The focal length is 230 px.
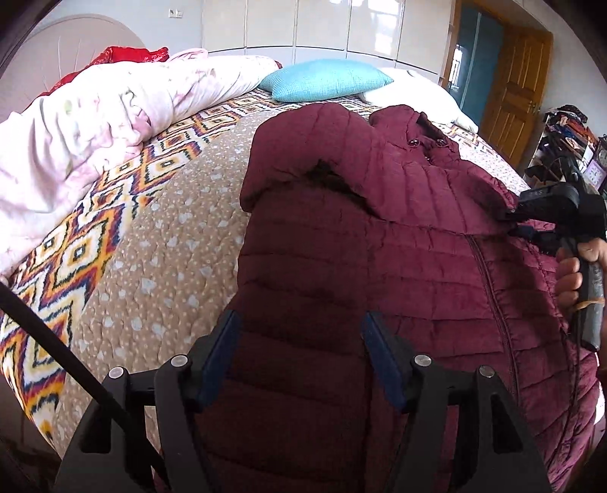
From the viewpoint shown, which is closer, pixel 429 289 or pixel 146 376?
pixel 146 376

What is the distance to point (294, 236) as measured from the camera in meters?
0.21

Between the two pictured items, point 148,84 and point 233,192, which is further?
point 148,84

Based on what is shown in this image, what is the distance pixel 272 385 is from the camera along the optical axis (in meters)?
0.13

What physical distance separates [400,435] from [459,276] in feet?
0.51

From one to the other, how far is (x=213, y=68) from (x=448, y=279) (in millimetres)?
807

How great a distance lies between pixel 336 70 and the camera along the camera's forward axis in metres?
0.60

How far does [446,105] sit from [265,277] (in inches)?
37.44

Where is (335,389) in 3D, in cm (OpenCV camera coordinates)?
(2.1, 8.7, 13.0)

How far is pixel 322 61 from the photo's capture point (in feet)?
2.06

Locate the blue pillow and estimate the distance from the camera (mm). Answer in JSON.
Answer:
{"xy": [326, 79], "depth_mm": 603}

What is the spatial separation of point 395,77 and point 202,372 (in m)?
0.95

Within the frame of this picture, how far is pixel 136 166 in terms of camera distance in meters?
0.36

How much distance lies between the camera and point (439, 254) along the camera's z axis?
209 mm

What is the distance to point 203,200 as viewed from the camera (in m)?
0.27

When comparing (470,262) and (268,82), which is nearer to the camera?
(470,262)

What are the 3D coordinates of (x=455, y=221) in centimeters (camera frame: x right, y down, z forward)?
(18.6, -3.8, 23.8)

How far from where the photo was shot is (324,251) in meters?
0.20

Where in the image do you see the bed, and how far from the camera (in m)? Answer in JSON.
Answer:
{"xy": [159, 243], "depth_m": 0.216}
